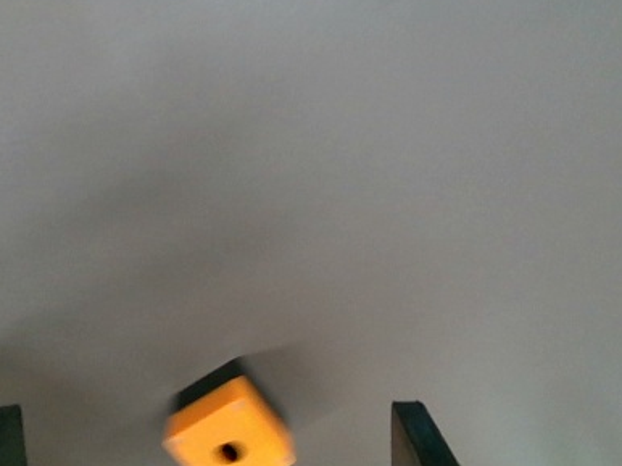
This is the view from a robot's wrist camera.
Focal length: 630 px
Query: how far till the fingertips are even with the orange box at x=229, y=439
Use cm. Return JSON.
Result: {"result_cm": 32.0}
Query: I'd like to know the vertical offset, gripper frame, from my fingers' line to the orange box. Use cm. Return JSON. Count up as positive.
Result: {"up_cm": -18.1}
